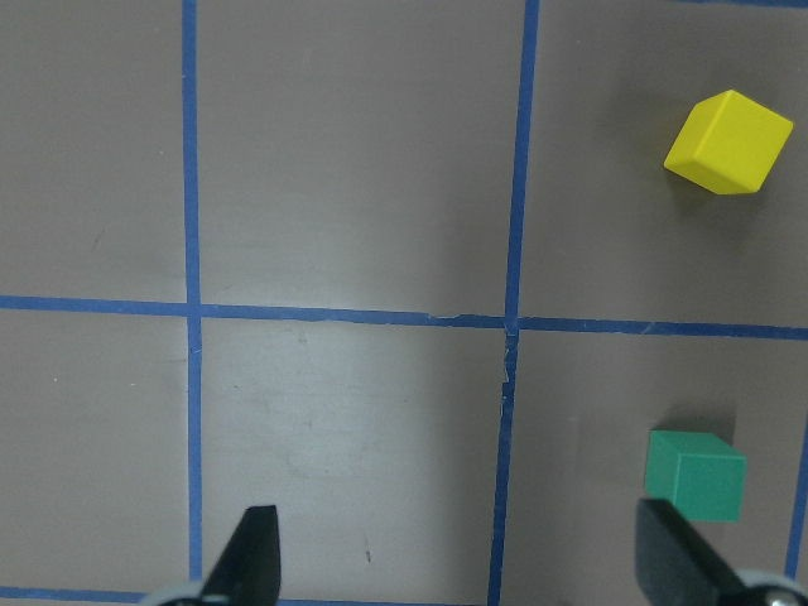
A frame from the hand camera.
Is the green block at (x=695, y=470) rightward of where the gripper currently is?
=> yes
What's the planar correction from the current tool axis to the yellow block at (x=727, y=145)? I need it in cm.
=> The in-plane displacement from the gripper axis to the yellow block at (x=727, y=145) amounts to 19.4 centimetres to the right and 13.5 centimetres up.
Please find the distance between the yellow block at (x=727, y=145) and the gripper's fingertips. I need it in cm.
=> Distance from the claw tips to the yellow block at (x=727, y=145) is estimated at 33.6 centimetres.
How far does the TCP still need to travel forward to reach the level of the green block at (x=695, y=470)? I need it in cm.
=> Along the tool axis, the green block at (x=695, y=470) sits beyond the tool tip by 24.4 centimetres.
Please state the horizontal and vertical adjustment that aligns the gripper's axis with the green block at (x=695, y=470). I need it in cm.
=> The in-plane displacement from the gripper axis to the green block at (x=695, y=470) amounts to 18.8 centimetres to the right and 8.6 centimetres down.
